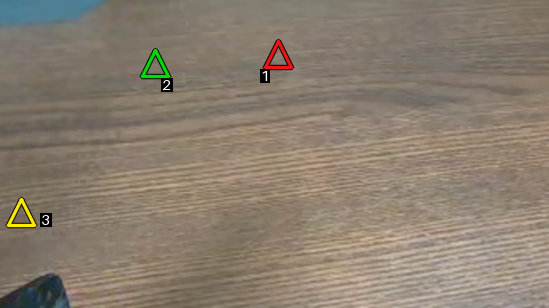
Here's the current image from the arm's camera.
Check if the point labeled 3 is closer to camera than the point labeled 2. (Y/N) Y.
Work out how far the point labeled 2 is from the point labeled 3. 9.7 cm.
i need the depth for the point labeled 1 29.6 cm.
